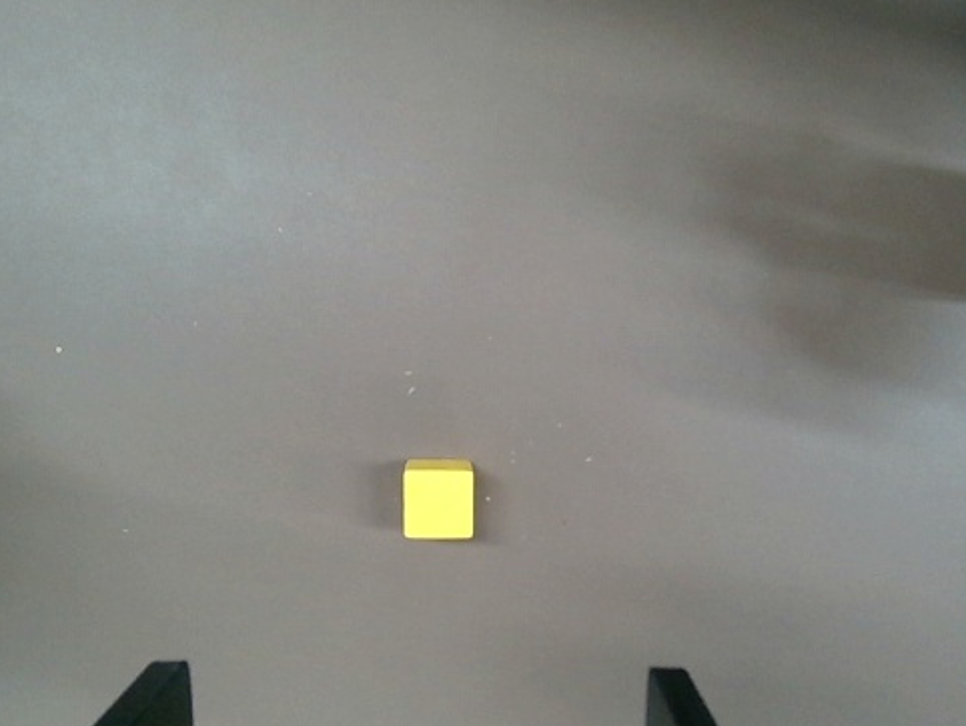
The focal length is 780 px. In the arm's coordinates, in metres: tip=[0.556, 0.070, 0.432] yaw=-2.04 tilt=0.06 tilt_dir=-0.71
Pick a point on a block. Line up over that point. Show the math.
Block: pixel (435, 482)
Where the gripper would land: (451, 447)
Offset right in the image ~ -0.010 m
Offset up in the image ~ -0.018 m
Image right, in the arm's axes = (cos(yaw), sin(yaw)) = (cos(-2.04), sin(-2.04)) = (-0.452, -0.892)
Image up, in the arm's axes = (-sin(yaw), cos(yaw)) = (0.892, -0.452)
Move = offset right * image right + offset up * image up = -0.010 * (-0.452, -0.892) + (-0.018) * (0.892, -0.452) = (-0.012, 0.017) m
New position = tip + move = (0.556, 0.070) + (-0.012, 0.017) = (0.544, 0.087) m
Length of the move = sqrt((-0.012)**2 + 0.017**2) = 0.021 m
Lined up to begin with (within 0.02 m)? 0.021 >= 0.02, so no
